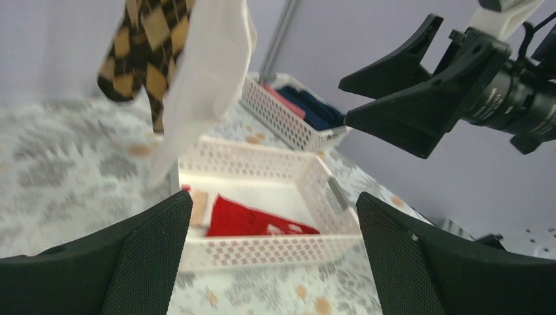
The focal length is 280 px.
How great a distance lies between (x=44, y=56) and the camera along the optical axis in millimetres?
493

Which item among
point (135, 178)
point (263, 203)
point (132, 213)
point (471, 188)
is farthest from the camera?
point (471, 188)

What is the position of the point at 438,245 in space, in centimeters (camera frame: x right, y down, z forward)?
(4.5, 2.4, 7.9)

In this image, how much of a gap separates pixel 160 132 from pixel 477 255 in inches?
18.12

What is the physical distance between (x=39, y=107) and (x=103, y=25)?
191mm

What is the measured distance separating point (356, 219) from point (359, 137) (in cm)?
45.3

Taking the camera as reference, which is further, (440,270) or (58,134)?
(58,134)

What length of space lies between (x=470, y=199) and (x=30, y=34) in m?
1.010

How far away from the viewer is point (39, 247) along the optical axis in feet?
1.073

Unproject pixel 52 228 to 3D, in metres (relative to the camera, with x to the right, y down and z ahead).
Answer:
(-0.284, 0.085, 0.349)

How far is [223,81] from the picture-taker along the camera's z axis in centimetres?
32.4

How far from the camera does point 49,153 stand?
0.432 m

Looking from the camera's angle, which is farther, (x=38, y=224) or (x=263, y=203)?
(x=263, y=203)

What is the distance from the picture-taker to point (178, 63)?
15.08 inches

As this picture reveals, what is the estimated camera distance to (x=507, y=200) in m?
0.695

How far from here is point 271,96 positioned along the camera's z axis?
743mm

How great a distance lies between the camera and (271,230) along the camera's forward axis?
0.477 m

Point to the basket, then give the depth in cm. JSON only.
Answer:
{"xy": [263, 249], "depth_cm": 38.1}
